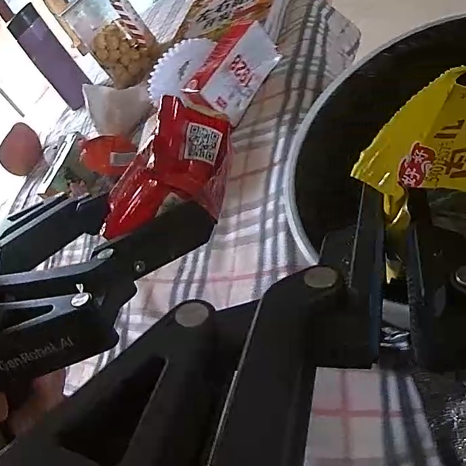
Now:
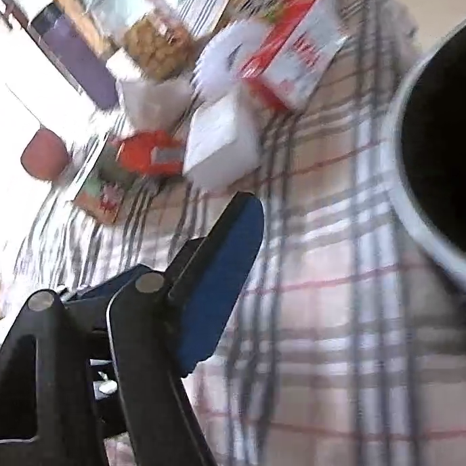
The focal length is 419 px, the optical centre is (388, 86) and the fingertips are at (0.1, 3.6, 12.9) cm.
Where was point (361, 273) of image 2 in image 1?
[262, 271]
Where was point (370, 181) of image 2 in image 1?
[277, 193]
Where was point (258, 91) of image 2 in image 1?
[198, 105]
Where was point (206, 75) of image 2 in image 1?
[159, 86]
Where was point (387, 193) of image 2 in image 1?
[284, 206]
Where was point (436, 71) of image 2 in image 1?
[344, 98]
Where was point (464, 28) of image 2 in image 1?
[373, 57]
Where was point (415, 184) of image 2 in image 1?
[301, 201]
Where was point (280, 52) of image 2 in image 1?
[217, 71]
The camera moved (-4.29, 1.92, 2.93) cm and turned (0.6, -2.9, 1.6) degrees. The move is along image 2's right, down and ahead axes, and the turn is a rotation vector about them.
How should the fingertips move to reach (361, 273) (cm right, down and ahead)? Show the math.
Same point in image 1: (262, 271)
Lens distortion: too large to triangulate
Estimated depth: about 18.2 cm
Right of the camera: about -1.3 cm
Down from the camera: about 8.8 cm
From the fingertips = (right, down, depth) - fingertips = (-1.3, 8.8, 18.2) - (0.1, 3.6, 12.9) = (-1.4, 5.2, 5.3) cm
Would closing now pinch that exact spot? no
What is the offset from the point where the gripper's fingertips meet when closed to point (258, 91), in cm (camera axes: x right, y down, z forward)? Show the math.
Same point in image 1: (198, 105)
Lens distortion: too large to triangulate
Estimated depth: about 28.7 cm
Right of the camera: about -9.2 cm
Down from the camera: about 0.3 cm
From the fingertips = (right, down, depth) - fingertips = (-9.2, 0.3, 28.7) - (0.1, 3.6, 12.9) = (-9.3, -3.3, 15.8) cm
Would closing now pinch that exact spot? no
